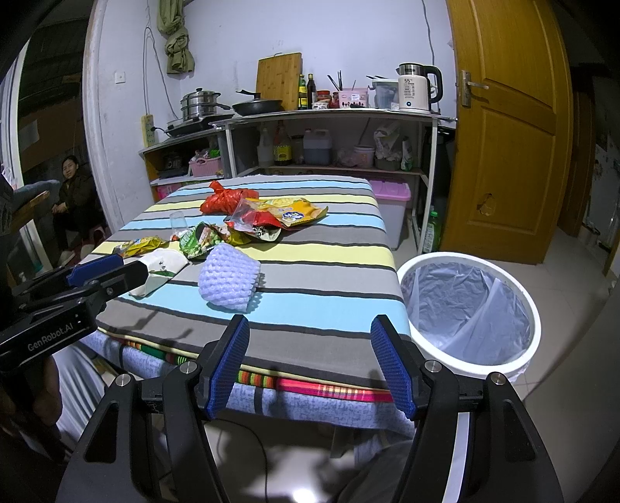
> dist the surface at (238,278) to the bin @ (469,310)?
40.8 cm
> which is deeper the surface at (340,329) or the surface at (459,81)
the surface at (459,81)
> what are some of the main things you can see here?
striped table, crumpled wrappers, lined bin, kettle, wooden door
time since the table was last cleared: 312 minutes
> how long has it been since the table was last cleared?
it's been 312 minutes since the table was last cleared.
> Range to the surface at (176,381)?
6.5 cm
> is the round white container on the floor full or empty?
it looks empty, with just a plastic liner inside.
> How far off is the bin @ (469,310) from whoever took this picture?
37.0 cm
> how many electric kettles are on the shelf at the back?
there's one kettle on the shelf.
